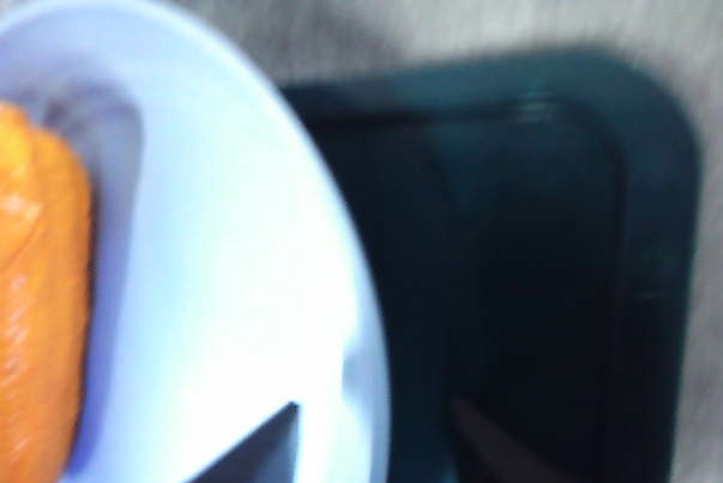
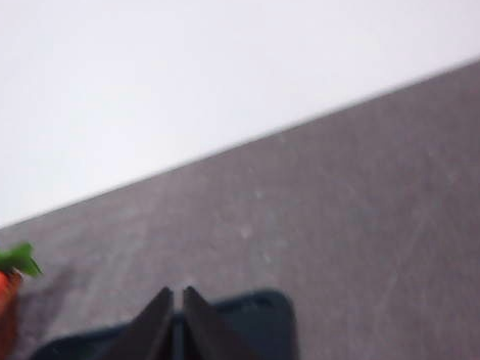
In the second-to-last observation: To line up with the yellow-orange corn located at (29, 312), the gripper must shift left.
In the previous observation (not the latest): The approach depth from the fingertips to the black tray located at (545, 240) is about 0.7 cm.
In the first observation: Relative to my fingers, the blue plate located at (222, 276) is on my left.
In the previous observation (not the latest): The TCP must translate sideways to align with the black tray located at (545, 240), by 3.5 cm to the right.
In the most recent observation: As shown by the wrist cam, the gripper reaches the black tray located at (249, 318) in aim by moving down.
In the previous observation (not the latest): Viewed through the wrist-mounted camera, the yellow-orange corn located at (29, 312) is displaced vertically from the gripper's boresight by 0.9 cm up.
